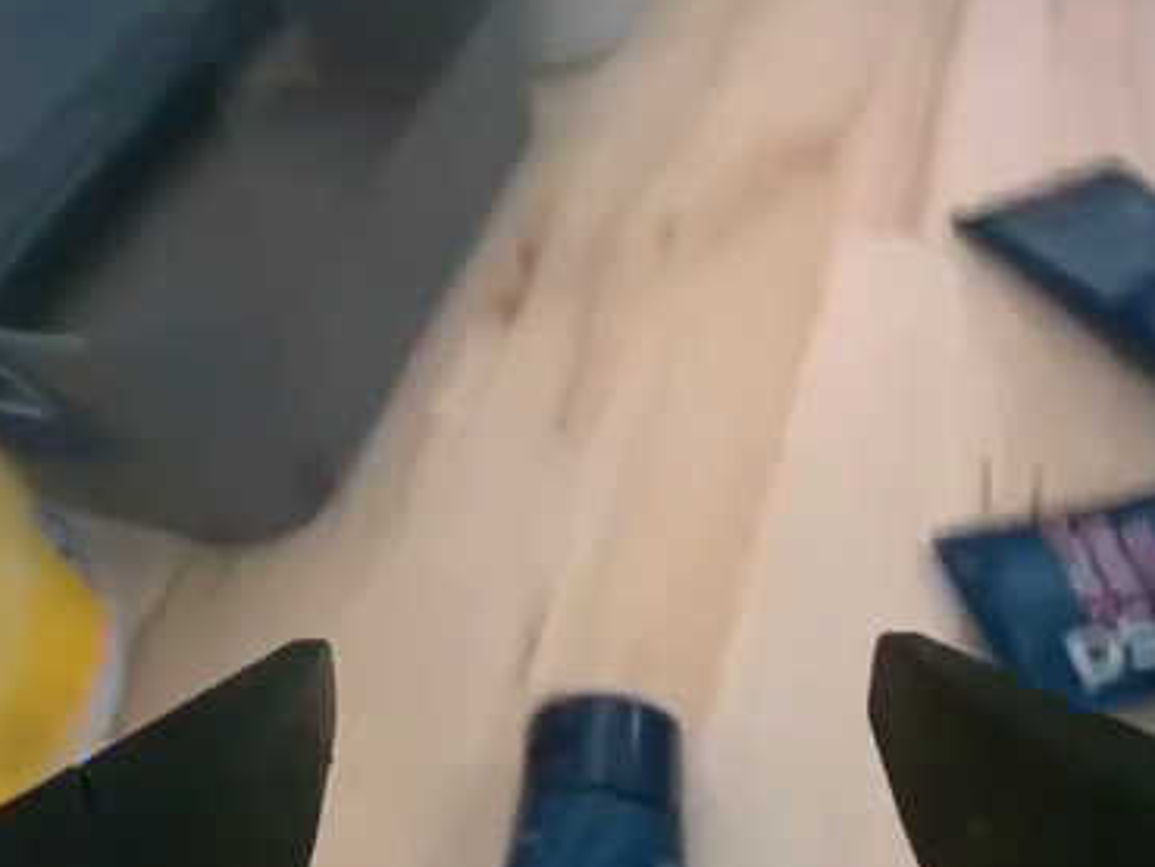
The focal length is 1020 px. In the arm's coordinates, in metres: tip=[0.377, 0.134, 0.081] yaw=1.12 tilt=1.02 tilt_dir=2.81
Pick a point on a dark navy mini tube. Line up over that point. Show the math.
Dark navy mini tube: at (580, 849)
Going straight down, the gripper lands at: (670, 863)
Gap right in the image ≈ -0.014 m
Gap up in the image ≈ 0.001 m
Image right, in the arm's axes = (cos(yaw), sin(yaw)) = (cos(1.12), sin(1.12)) = (0.436, 0.900)
Image up, in the arm's axes = (-sin(yaw), cos(yaw)) = (-0.900, 0.436)
Move = gap right * image right + gap up * image up = -0.014 * (0.436, 0.900) + 0.001 * (-0.900, 0.436) = (-0.007, -0.012) m
Target = tip + move = (0.377, 0.134) + (-0.007, -0.012) = (0.370, 0.122) m
Length of the move = sqrt((-0.007)^2 + (-0.012)^2) = 0.014 m
Lined up before moving (within 0.02 m)? 0.014 < 0.02, so yes
